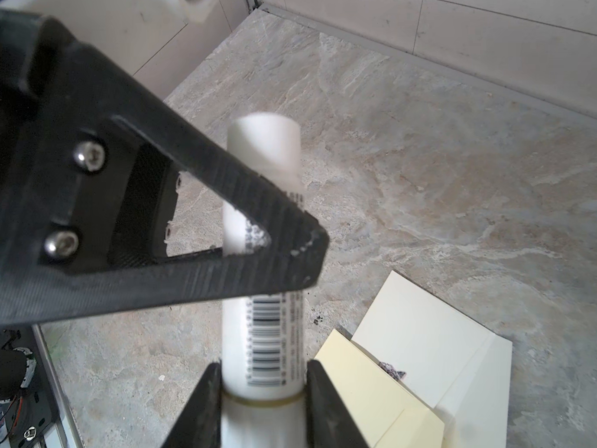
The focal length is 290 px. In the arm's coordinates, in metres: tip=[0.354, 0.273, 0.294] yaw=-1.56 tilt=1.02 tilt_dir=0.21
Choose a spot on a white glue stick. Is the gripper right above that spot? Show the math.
White glue stick: at (261, 332)
Going straight down, the gripper lands at: (254, 379)
Offset right in the picture ≈ 0.009 m
Offset up in the picture ≈ 0.009 m
Picture right, in the arm's axes = (cos(yaw), sin(yaw)) = (cos(-1.56), sin(-1.56)) = (0.011, -1.000)
Picture up, in the arm's axes = (-sin(yaw), cos(yaw)) = (1.000, 0.011)
Move = offset right × picture right + offset up × picture up = 0.009 × (0.011, -1.000) + 0.009 × (1.000, 0.011) = (0.009, -0.009) m
New position = tip + move = (0.354, 0.273) + (0.009, -0.009) = (0.363, 0.264) m
Distance to move = √(0.009² + (-0.009)²) = 0.013 m
Lined up (within 0.02 m)? 0.013 < 0.02, so yes
